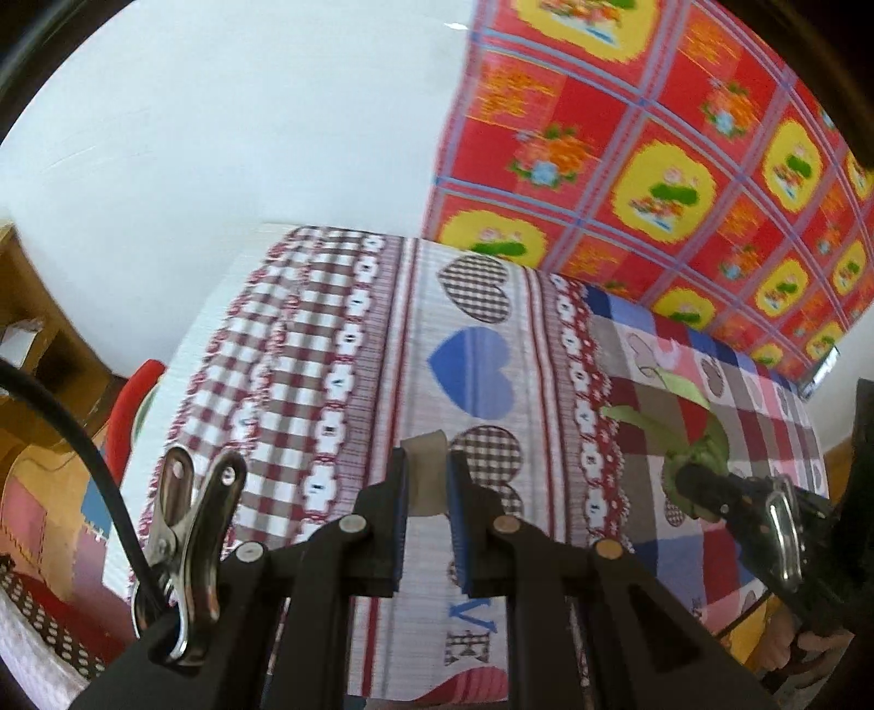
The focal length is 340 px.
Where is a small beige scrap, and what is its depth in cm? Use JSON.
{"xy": [424, 464], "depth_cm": 12.7}
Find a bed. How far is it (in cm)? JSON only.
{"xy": [328, 349], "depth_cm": 25.1}
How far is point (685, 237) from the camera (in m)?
0.262
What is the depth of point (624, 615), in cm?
4.3
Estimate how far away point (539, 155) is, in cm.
23.2
